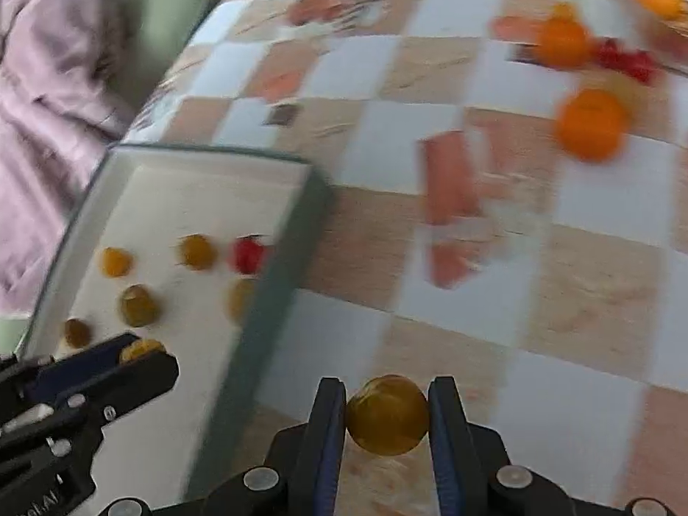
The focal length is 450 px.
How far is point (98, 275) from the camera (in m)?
0.307
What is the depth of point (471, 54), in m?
0.272
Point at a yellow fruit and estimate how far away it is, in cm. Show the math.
Location: (388, 412)
Endpoints: (359, 446), (418, 387)
Span in the image = √((418 − 359)² + (446 − 387)²) = 83 px
True span ≈ 2.2 cm
Depth = focal length × true span ÷ span in the image = 450 × 2.2 ÷ 83 = 11.9 cm
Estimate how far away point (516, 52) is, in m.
0.262
